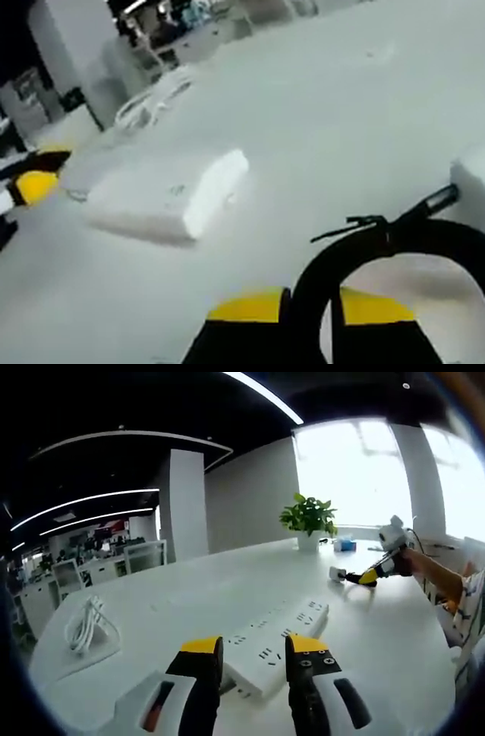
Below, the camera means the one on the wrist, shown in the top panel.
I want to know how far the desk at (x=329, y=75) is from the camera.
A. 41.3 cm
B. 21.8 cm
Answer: A
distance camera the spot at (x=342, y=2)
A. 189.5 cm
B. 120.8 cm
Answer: A
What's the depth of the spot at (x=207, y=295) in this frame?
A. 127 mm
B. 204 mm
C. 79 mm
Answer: B
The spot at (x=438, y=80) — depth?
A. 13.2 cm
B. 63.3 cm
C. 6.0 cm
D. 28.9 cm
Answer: D
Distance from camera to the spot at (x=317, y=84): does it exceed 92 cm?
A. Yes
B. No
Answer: B
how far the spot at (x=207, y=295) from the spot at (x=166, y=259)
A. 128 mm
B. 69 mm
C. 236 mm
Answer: B
